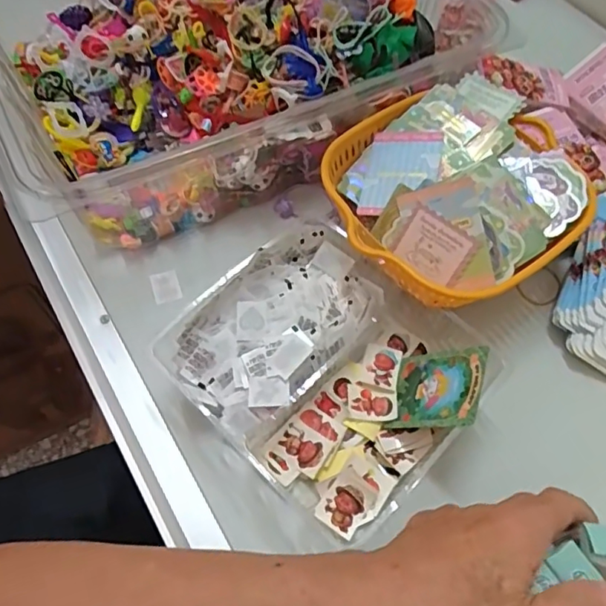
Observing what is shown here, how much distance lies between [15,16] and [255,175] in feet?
1.029

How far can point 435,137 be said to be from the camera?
1.610 feet

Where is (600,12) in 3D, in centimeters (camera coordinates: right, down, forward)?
(43.3, -42.4, 80.3)

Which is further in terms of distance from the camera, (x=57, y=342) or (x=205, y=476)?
(x=57, y=342)

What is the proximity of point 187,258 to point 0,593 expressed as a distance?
0.319 meters

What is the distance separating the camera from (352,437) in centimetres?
42.7

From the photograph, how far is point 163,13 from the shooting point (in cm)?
57.1

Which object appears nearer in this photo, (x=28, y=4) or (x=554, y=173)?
(x=554, y=173)

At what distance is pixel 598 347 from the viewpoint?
1.518 ft

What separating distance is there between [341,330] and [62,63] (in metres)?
0.410

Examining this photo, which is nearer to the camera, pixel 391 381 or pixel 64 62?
pixel 391 381

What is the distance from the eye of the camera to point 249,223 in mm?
548

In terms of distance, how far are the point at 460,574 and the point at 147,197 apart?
0.423 m

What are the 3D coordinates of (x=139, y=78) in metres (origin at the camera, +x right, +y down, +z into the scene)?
(-0.163, -0.224, 0.550)

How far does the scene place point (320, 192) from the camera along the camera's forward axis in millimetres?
558

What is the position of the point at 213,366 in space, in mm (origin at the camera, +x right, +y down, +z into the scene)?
(-71, 50, 438)

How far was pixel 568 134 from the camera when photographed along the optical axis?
0.546 m

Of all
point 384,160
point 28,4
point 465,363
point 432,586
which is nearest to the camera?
point 432,586

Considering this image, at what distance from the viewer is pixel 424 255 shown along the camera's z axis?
1.490 feet

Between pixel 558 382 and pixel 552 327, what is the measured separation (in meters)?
0.049

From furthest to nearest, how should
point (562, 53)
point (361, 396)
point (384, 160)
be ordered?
point (562, 53), point (384, 160), point (361, 396)

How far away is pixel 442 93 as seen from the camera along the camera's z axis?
0.513 meters

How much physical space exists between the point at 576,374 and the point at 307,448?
0.249 metres
